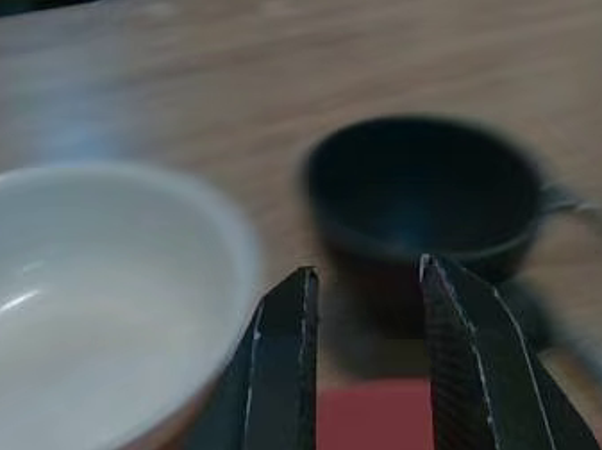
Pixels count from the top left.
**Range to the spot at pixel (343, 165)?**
I'd estimate 29.8 cm.

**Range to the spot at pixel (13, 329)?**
I'd estimate 27.7 cm.

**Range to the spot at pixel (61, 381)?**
I'd estimate 26.4 cm.

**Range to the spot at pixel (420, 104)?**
I'd estimate 42.5 cm.

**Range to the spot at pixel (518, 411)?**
I'd estimate 7.3 cm.

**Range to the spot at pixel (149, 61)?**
I'd estimate 47.6 cm.

